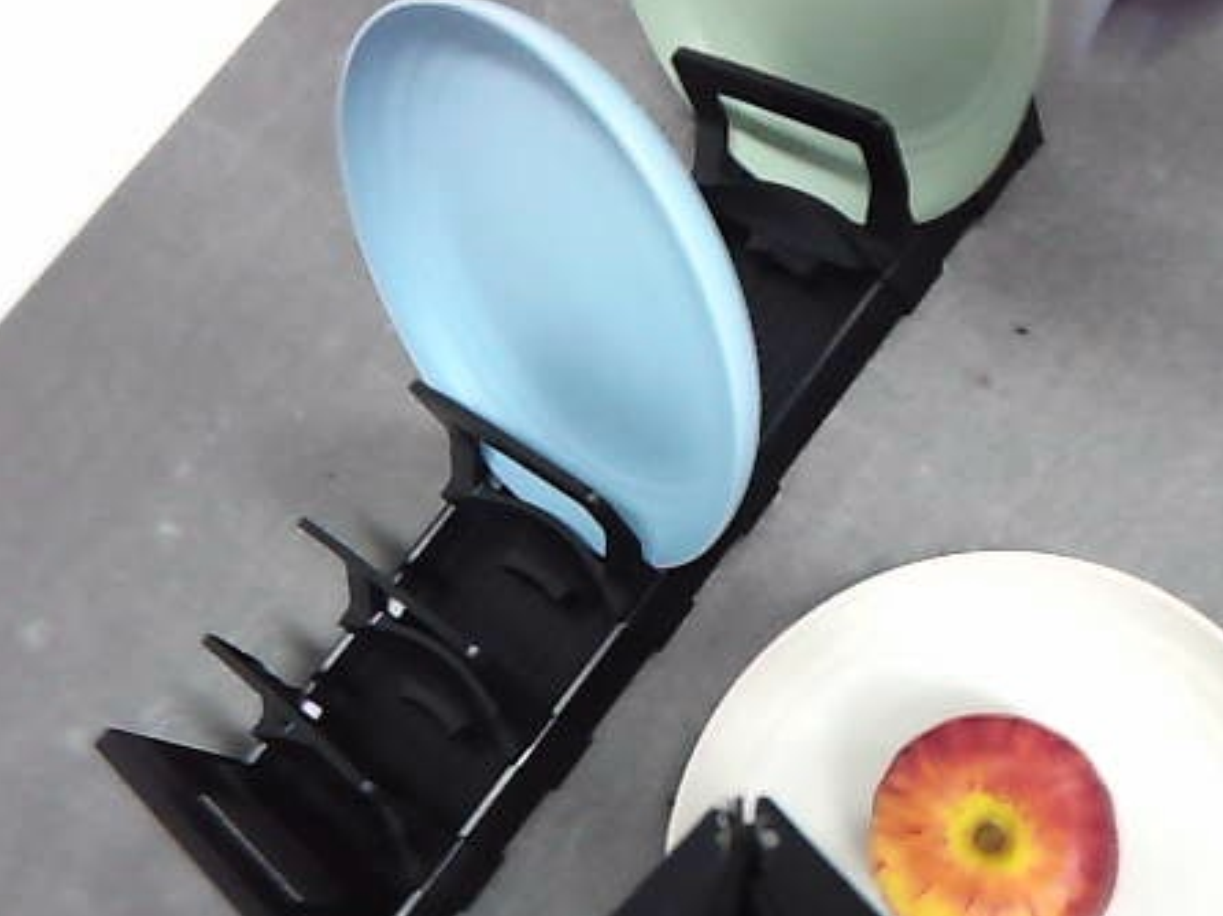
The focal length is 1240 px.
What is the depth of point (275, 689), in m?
0.468
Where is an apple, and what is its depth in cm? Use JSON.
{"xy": [994, 846], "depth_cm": 33.1}
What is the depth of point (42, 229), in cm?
70.0
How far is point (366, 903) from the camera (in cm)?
43.1
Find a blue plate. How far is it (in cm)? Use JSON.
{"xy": [538, 237], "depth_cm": 44.0}
